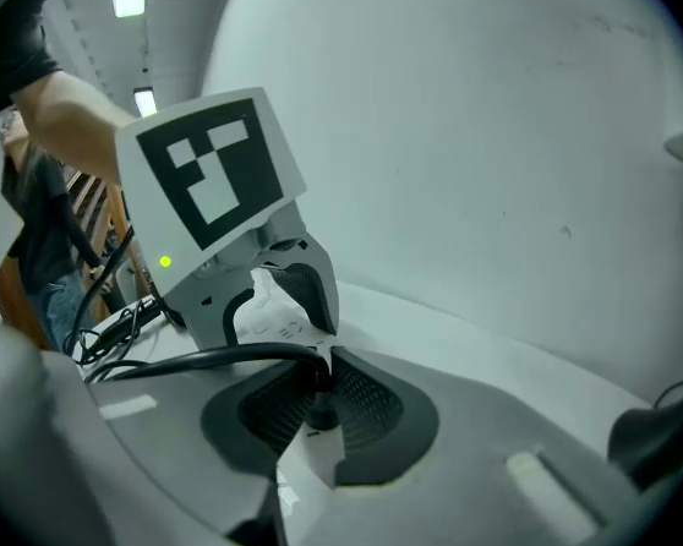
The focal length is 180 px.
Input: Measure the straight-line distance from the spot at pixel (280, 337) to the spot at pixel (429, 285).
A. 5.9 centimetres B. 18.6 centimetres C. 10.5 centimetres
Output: B
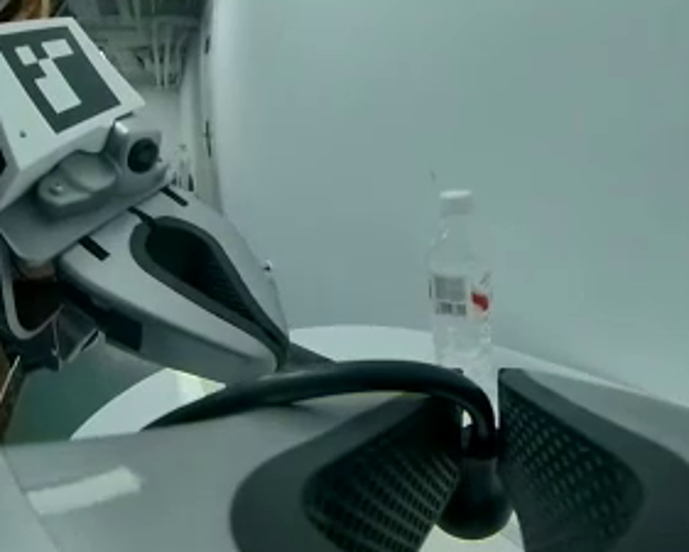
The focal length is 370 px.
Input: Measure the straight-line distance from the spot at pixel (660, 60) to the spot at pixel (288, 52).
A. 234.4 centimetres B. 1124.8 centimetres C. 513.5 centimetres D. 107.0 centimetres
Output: D
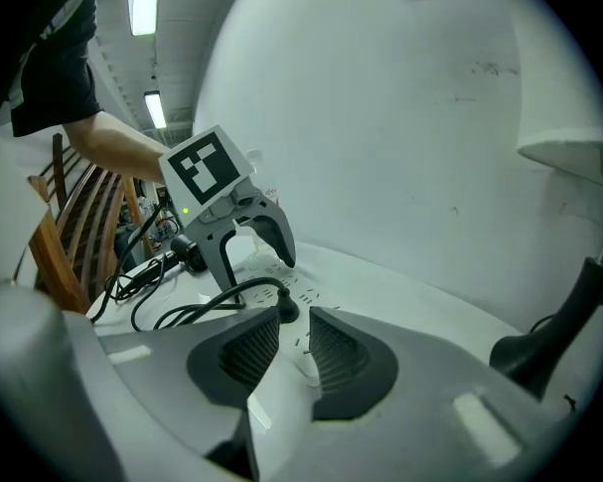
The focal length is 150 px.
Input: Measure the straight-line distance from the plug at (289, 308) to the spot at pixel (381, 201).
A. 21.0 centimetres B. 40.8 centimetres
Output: A
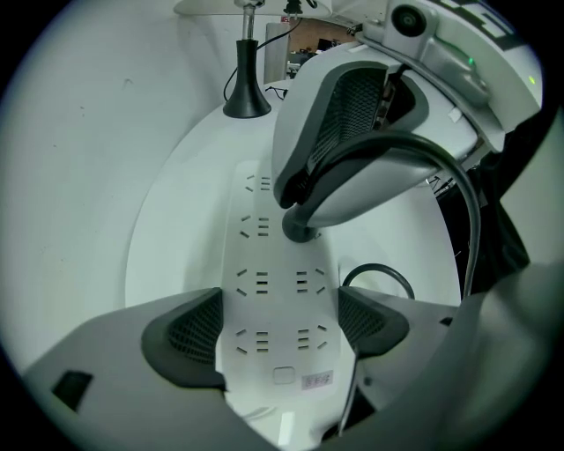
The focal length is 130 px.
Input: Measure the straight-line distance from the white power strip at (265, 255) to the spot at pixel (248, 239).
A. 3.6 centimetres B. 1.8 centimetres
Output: B
